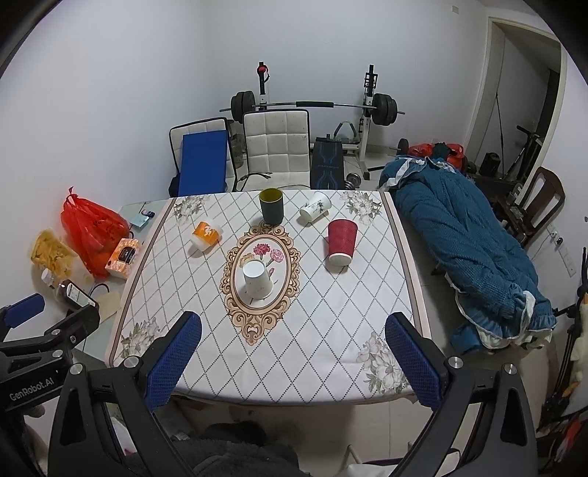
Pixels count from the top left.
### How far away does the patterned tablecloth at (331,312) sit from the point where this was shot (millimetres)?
About 528 millimetres.

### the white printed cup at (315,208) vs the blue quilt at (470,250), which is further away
The blue quilt lies farther out.

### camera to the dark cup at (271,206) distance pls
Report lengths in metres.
About 0.639 metres.

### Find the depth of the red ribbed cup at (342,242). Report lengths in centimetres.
Around 57.5 centimetres.

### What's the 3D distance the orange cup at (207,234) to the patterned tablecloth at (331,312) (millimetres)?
~401 millimetres

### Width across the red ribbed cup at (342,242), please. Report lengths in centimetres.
roughly 7.1 centimetres

